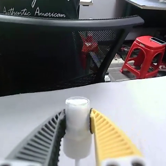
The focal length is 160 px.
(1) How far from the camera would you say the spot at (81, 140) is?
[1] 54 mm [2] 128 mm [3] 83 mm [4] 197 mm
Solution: 2
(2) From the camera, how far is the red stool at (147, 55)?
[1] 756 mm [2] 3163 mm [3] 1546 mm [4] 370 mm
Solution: 3
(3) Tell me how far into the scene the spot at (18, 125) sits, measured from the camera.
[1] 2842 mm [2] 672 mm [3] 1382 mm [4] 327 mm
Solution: 4
